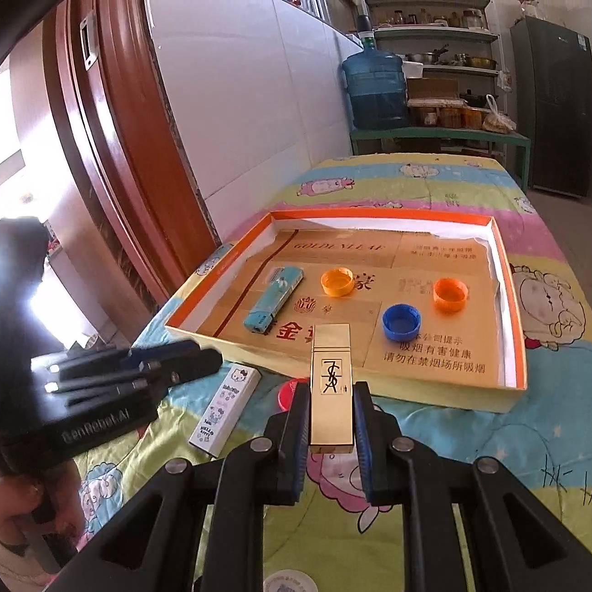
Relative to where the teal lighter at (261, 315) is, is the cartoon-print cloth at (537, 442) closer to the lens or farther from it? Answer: closer
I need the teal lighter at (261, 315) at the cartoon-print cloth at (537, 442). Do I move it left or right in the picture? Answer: right
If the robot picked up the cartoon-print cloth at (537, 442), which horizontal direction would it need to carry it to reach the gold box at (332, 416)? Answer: left
